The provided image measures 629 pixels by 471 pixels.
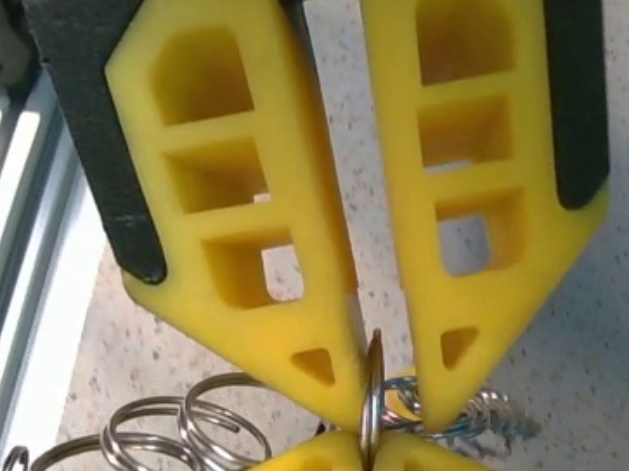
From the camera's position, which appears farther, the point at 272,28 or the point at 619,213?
the point at 619,213

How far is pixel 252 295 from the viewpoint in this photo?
0.093 meters

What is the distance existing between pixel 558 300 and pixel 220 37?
0.969 feet

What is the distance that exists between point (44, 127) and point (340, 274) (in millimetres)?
306

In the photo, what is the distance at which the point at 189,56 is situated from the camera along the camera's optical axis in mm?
80

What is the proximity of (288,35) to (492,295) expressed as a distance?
0.132ft

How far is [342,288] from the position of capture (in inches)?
3.34

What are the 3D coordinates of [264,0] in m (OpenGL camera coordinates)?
(-0.006, 0.026, -0.075)

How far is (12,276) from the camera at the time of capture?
0.320 meters

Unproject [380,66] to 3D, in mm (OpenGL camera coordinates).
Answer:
(7, 19, -75)

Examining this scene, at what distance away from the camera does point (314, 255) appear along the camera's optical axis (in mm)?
83

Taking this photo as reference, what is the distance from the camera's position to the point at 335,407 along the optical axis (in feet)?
0.291

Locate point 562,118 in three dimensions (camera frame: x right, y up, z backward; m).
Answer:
(0.029, 0.013, -0.076)

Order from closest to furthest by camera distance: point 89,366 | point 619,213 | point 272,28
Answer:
point 272,28, point 89,366, point 619,213

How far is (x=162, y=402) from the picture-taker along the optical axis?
0.933 ft

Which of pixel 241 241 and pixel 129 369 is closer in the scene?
pixel 241 241

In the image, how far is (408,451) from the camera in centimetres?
8.4

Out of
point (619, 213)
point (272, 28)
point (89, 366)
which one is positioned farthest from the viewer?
point (619, 213)

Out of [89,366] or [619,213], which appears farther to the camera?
[619,213]

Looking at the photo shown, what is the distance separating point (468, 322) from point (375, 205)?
0.867 ft

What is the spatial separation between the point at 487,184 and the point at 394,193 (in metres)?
0.011

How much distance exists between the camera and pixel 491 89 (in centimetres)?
7.6
